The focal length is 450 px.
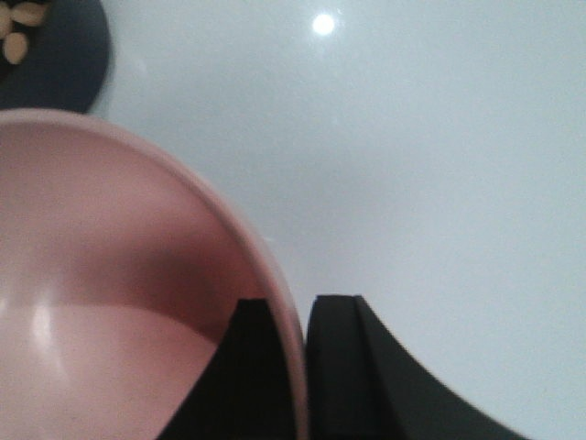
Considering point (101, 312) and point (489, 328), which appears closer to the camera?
point (101, 312)

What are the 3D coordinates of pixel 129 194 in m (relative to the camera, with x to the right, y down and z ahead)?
(-0.049, -0.004, 0.137)

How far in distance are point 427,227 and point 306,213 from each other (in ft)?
0.261

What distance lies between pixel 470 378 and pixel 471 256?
7.6 centimetres

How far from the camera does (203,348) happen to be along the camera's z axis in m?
0.152

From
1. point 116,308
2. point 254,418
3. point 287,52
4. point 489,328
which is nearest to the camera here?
point 254,418

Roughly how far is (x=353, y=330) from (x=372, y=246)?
0.194 m

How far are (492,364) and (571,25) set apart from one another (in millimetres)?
238

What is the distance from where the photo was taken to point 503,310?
0.952 ft

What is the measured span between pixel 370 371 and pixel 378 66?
0.264 meters

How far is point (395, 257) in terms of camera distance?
291 millimetres

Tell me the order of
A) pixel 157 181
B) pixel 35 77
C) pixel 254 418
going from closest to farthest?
1. pixel 254 418
2. pixel 157 181
3. pixel 35 77

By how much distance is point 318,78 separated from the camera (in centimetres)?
31.0

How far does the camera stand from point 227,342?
0.314 feet

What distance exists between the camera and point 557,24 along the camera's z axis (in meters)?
0.317

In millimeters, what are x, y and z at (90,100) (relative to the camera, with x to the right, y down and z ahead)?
(-137, -75, 312)

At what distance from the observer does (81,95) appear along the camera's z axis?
0.982ft

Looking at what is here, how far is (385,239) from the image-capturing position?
0.292 m

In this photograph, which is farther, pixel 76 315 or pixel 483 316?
pixel 483 316

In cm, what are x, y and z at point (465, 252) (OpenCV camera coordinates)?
(11.4, 2.8, 29.4)

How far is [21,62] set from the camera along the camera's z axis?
234mm

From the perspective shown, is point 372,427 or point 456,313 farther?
point 456,313

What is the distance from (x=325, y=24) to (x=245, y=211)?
14.5 centimetres
